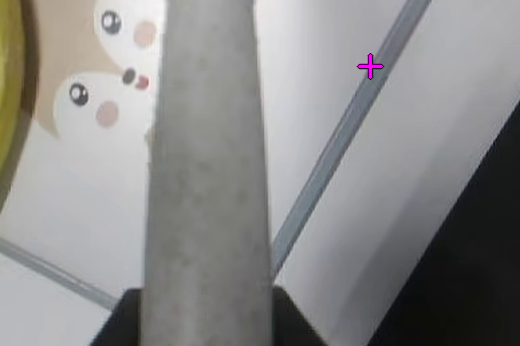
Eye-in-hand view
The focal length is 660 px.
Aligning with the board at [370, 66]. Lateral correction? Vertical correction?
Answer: About 78 mm to the right and 6 mm up.
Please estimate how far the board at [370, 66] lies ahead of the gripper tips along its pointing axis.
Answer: I'd say 194 mm.
